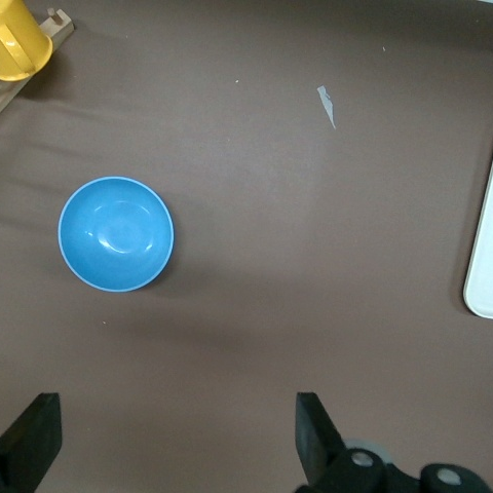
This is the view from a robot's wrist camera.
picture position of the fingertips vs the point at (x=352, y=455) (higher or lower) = higher
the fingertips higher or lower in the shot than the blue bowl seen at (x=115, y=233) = lower
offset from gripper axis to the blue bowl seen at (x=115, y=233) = left by 10.3 centimeters / up by 5.4 centimeters
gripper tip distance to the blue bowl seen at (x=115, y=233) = 36.3 centimeters
